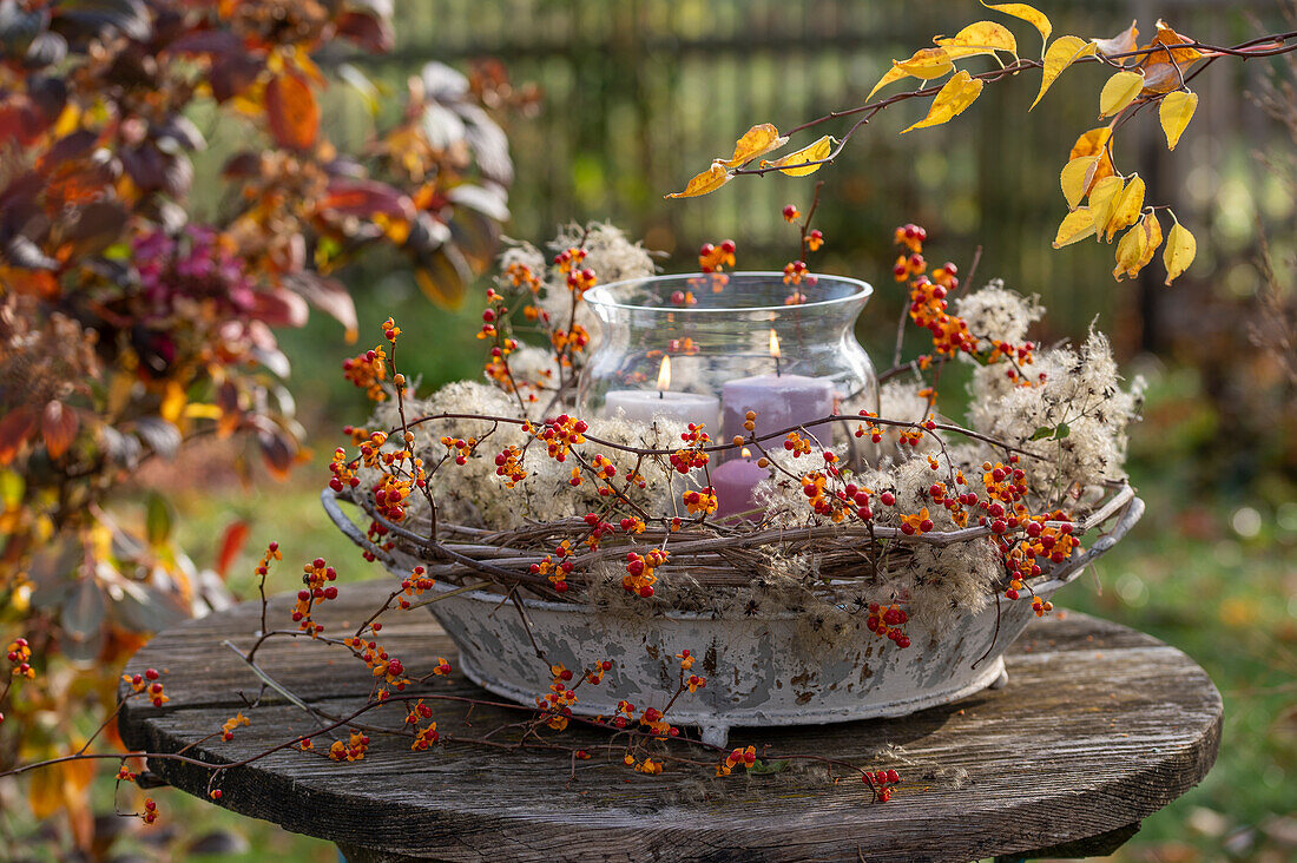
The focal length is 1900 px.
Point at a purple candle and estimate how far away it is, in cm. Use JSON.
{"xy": [777, 402], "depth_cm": 99.5}
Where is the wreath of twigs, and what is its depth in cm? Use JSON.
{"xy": [696, 537], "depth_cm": 90.9}
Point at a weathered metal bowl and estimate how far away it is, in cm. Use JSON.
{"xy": [730, 651], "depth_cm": 91.3}
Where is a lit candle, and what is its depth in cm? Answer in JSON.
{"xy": [664, 402], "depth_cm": 99.9}
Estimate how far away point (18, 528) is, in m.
1.299
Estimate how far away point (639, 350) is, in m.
1.021
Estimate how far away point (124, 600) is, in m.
1.256
